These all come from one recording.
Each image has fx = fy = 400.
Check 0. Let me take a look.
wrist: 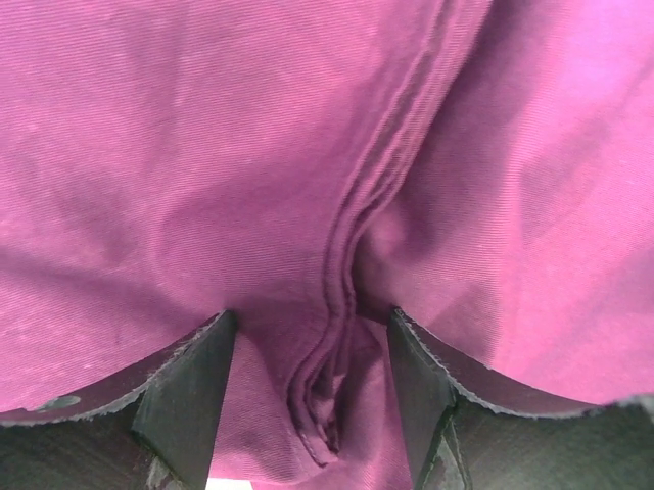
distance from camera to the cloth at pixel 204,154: 12 centimetres
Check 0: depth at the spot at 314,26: 11 centimetres
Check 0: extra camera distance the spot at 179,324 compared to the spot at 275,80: 3 centimetres
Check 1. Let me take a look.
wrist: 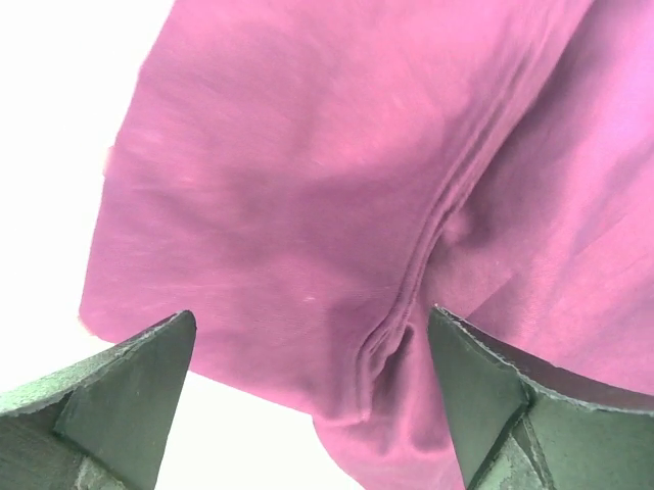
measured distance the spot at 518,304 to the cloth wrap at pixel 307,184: 13 centimetres
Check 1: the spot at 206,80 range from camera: 19 centimetres
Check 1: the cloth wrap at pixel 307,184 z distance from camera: 21 centimetres
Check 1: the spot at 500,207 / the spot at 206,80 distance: 16 centimetres
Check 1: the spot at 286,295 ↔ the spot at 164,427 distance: 11 centimetres
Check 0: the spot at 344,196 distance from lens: 13 centimetres
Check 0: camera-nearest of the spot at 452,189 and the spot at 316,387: The spot at 452,189
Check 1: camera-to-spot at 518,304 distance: 22 centimetres
